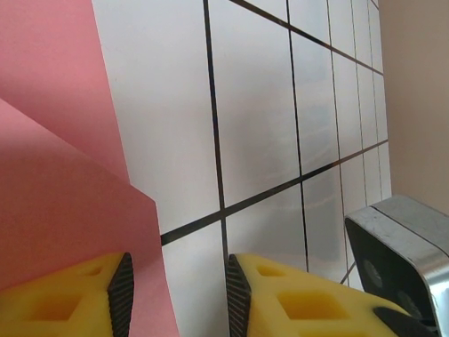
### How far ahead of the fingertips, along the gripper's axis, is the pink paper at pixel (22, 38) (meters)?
0.019 meters

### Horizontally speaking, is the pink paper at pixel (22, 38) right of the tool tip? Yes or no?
no

